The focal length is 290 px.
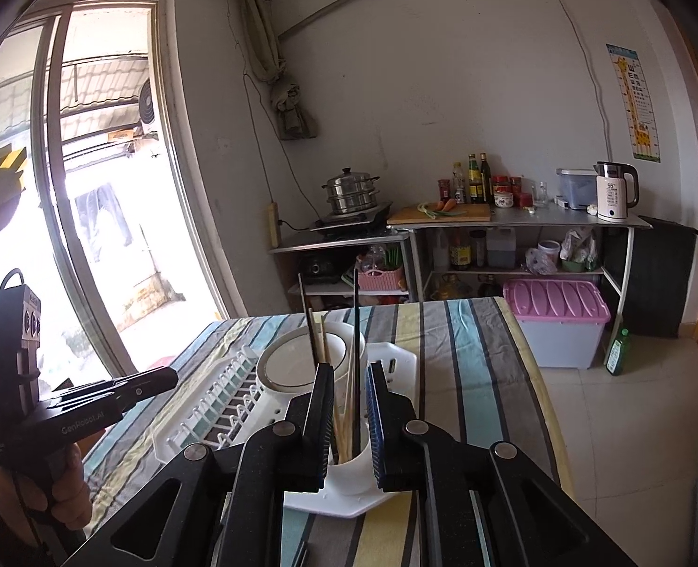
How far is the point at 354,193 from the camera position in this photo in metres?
1.349

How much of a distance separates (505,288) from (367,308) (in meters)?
0.996

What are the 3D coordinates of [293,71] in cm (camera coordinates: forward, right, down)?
(141.5, -33.5, -132.6)

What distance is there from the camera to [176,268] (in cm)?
284.7

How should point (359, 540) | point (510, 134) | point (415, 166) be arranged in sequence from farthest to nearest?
point (415, 166) > point (510, 134) > point (359, 540)

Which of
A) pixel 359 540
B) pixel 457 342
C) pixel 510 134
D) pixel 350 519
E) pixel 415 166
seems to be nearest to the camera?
pixel 359 540

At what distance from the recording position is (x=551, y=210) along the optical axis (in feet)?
3.380

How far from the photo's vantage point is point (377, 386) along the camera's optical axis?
9.9 centimetres

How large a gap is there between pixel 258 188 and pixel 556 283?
1.600 meters

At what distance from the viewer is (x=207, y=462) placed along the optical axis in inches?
2.31

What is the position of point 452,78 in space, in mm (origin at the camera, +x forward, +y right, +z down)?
(1158, 535, -1078)

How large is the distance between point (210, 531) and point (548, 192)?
1640mm

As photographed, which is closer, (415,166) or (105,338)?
(105,338)

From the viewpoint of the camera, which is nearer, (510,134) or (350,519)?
(350,519)

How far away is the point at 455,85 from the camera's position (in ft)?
3.837

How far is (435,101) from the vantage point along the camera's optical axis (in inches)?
49.40

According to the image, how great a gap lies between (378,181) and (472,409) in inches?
57.35

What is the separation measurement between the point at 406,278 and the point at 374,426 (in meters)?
1.219

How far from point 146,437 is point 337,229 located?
112.8cm

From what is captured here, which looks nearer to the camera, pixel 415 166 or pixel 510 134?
pixel 510 134

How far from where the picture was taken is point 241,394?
43.3 cm

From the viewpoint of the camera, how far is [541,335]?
3.426 ft

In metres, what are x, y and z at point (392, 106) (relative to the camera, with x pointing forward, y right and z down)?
(1.356, 0.236, -0.976)
